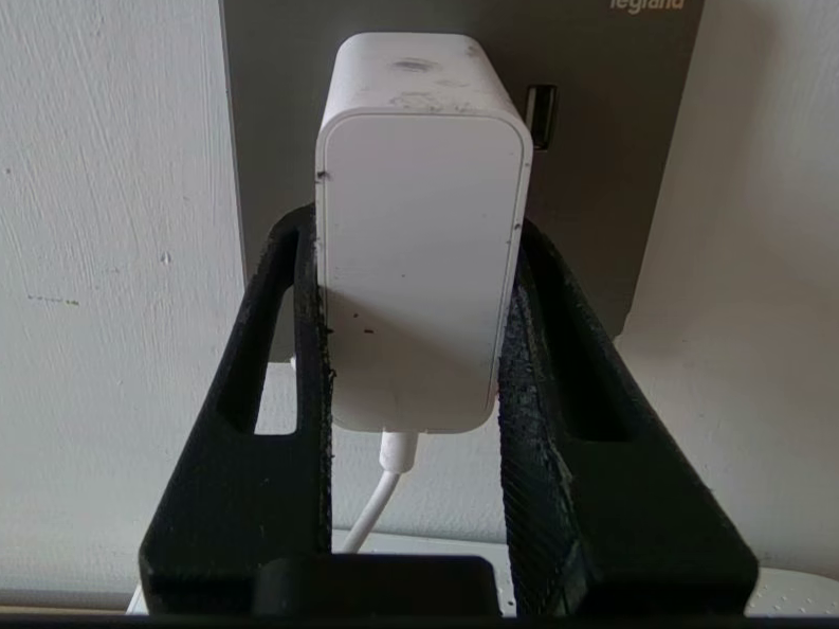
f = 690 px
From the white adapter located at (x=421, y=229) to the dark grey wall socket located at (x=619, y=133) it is 5.9 cm.
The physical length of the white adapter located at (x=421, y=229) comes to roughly 7.0 cm.
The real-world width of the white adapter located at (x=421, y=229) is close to 3.0 cm.
